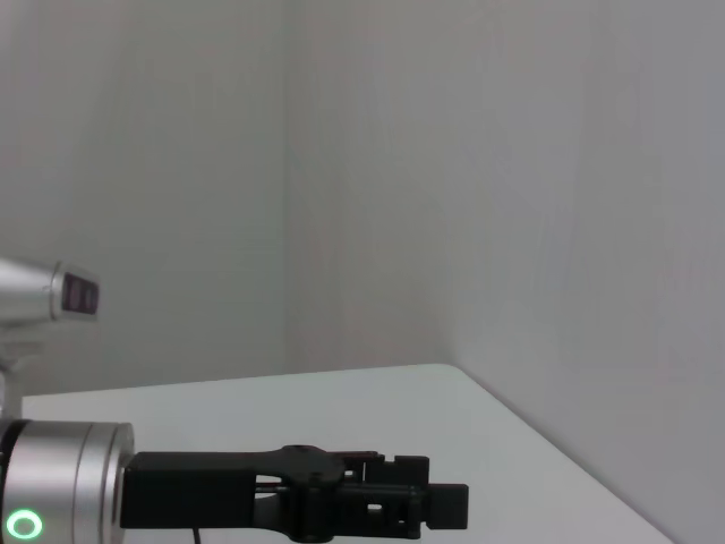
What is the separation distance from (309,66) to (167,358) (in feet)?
2.099

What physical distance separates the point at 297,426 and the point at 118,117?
839mm

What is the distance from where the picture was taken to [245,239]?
1.369 m

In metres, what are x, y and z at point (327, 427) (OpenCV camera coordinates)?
(-0.039, 0.143, 0.635)

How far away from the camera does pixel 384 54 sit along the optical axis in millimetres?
921

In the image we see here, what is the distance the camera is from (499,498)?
53.8 cm

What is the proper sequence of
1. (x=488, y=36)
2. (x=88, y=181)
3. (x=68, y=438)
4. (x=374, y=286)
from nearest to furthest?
(x=68, y=438) → (x=488, y=36) → (x=374, y=286) → (x=88, y=181)

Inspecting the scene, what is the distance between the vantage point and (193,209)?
1.323m

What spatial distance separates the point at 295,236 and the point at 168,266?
0.252m

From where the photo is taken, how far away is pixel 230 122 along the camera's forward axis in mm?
1304

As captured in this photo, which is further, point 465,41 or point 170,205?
point 170,205

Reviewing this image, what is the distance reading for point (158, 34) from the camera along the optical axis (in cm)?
123.1

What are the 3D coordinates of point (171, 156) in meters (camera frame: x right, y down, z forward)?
(-0.371, -0.218, 1.288)

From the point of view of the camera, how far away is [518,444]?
24.41 inches

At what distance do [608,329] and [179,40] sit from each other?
0.985m

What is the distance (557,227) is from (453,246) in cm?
18.3

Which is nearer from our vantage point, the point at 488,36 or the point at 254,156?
the point at 488,36

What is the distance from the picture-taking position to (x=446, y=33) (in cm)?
77.1

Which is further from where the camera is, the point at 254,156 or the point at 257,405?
the point at 254,156

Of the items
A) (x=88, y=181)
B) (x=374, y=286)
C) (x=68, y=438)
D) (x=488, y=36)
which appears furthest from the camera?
(x=88, y=181)

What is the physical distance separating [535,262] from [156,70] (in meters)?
0.878

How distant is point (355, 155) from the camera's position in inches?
40.94

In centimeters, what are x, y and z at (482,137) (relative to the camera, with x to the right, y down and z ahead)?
(11.7, -14.2, 71.9)
